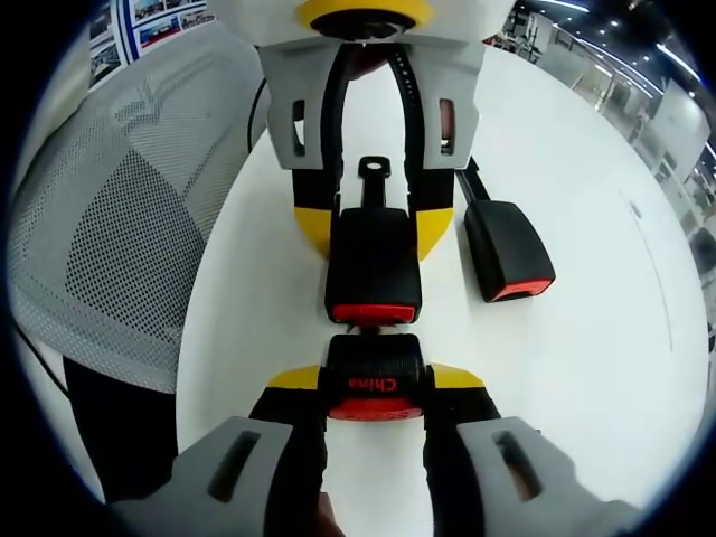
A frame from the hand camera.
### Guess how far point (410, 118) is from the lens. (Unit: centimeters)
9.3 centimeters

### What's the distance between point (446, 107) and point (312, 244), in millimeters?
126 millimeters

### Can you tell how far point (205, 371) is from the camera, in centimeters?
12.3 centimeters

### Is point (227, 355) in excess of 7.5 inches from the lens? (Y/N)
N

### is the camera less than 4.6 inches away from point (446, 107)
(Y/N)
Y

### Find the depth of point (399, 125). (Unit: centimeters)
24.9 centimeters

